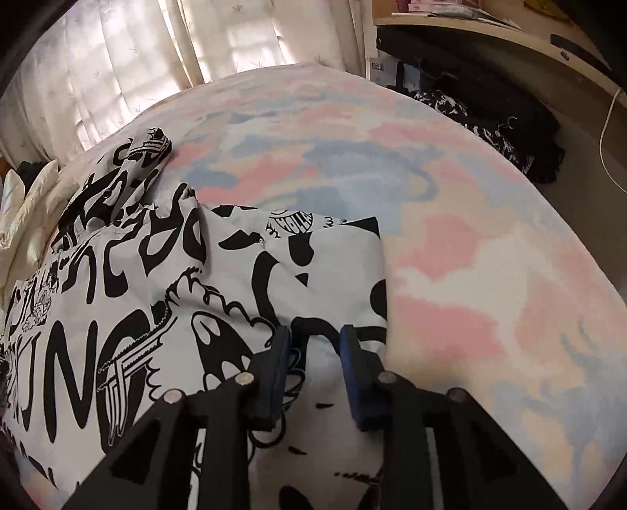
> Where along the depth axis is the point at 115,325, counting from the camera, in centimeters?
I'd estimate 14.1 centimeters.
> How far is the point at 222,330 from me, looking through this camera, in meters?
I'd estimate 0.133 meters.
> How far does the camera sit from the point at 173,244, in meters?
It's 0.157 meters away.
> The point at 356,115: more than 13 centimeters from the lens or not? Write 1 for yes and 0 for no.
1
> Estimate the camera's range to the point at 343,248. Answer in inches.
It's about 5.9 inches away.
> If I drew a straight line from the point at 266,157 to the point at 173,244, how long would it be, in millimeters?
Just about 168 millimeters.
